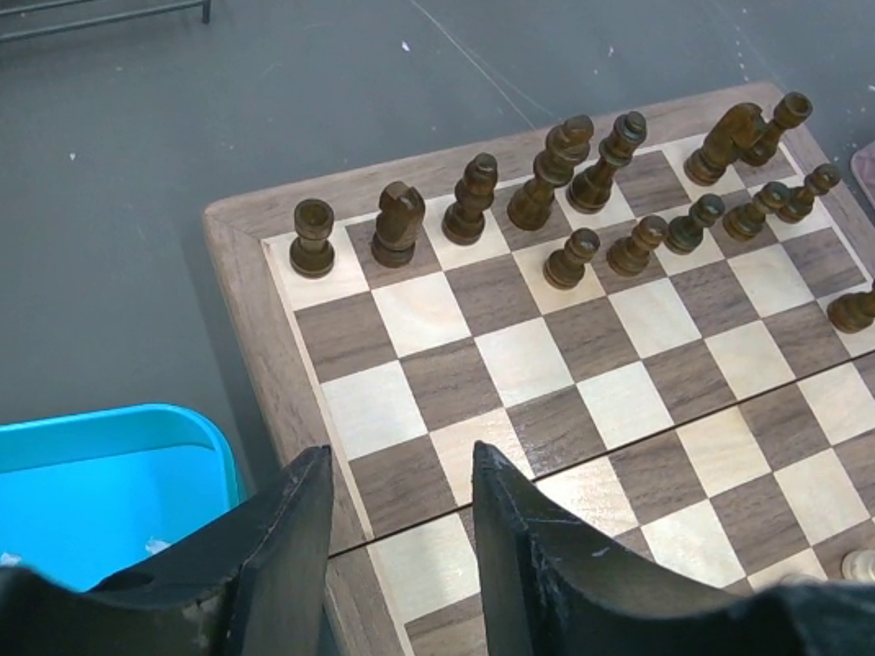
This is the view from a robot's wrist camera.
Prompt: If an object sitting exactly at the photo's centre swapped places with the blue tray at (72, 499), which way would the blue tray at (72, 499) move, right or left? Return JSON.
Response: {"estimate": "right"}

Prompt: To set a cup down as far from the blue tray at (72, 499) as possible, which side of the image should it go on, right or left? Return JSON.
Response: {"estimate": "right"}

